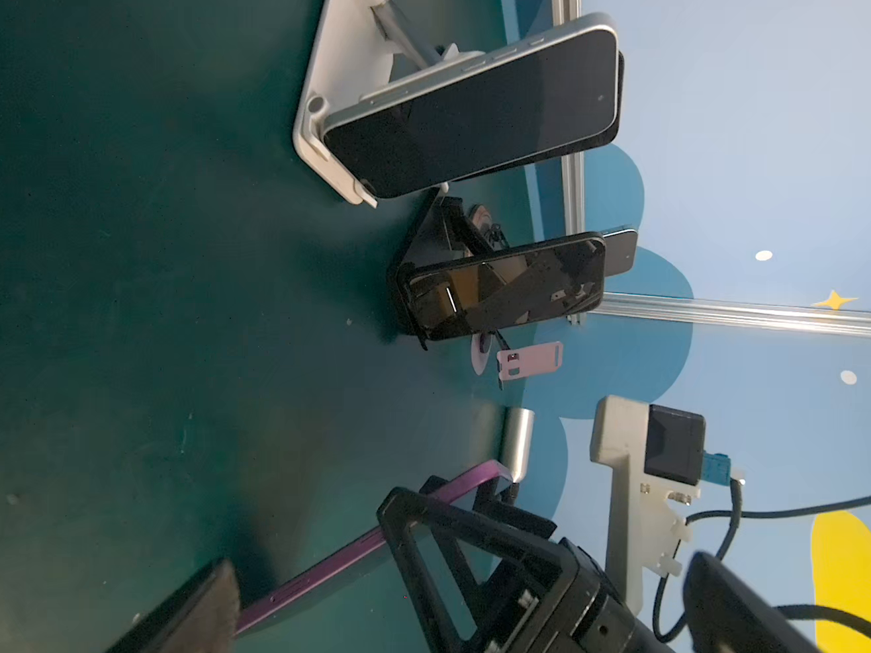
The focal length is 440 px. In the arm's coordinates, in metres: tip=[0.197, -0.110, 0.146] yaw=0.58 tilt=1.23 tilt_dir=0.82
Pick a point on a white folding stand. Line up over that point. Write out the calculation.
White folding stand: at (362, 32)
Where the gripper would land: (45, 457)
Error right in the picture ≈ 0.172 m
Error up in the picture ≈ 0.160 m
Picture right, in the arm's axes = (cos(yaw), sin(yaw)) = (cos(0.58), sin(0.58)) = (0.836, 0.548)
Picture up, in the arm's axes = (-sin(yaw), cos(yaw)) = (-0.548, 0.836)
Move = error right × picture right + error up × picture up = 0.172 × (0.836, 0.548) + 0.160 × (-0.548, 0.836) = (0.056, 0.228) m
Goal = tip + move = (0.197, -0.110) + (0.056, 0.228) = (0.253, 0.118) m
Distance to move = √(0.056² + 0.228²) = 0.235 m
Lined up before the move (within 0.02 m)? 0.235 ≥ 0.02, so no
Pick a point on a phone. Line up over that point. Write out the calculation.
Phone: at (472, 118)
Where the gripper would land: (45, 457)
Error right in the picture ≈ 0.152 m
Error up in the picture ≈ 0.110 m
Picture right, in the arm's axes = (cos(yaw), sin(yaw)) = (cos(0.58), sin(0.58)) = (0.836, 0.548)
Picture up, in the arm's axes = (-sin(yaw), cos(yaw)) = (-0.548, 0.836)
Move = error right × picture right + error up × picture up = 0.152 × (0.836, 0.548) + 0.110 × (-0.548, 0.836) = (0.067, 0.175) m
Goal = tip + move = (0.197, -0.110) + (0.067, 0.175) = (0.264, 0.065) m
Distance to move = √(0.067² + 0.175²) = 0.187 m
Lined up before the move (within 0.02 m)? 0.187 ≥ 0.02, so no
